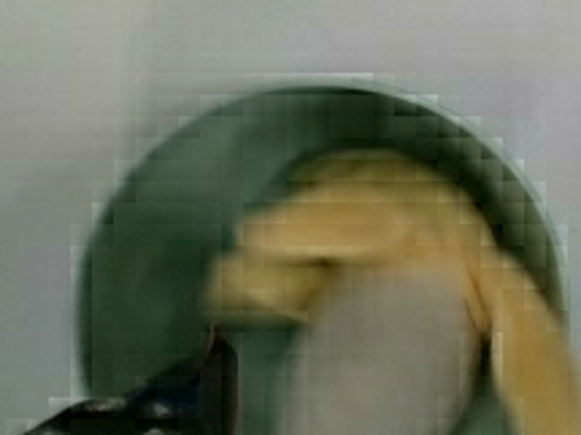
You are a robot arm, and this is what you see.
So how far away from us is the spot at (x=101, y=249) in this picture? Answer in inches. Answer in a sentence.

The spot at (x=101, y=249) appears at a camera distance of 10.9 in.

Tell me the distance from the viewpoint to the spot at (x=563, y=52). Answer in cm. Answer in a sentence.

The spot at (x=563, y=52) sits 27.9 cm from the camera.

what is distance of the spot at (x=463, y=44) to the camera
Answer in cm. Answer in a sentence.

Looking through the camera, the spot at (x=463, y=44) is about 28.1 cm away.

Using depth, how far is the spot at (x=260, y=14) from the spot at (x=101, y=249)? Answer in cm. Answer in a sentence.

The actual distance between the spot at (x=260, y=14) and the spot at (x=101, y=249) is close to 9.6 cm.

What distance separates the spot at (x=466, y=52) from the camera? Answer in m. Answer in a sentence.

Looking through the camera, the spot at (x=466, y=52) is about 0.280 m away.

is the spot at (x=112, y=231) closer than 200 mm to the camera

No.

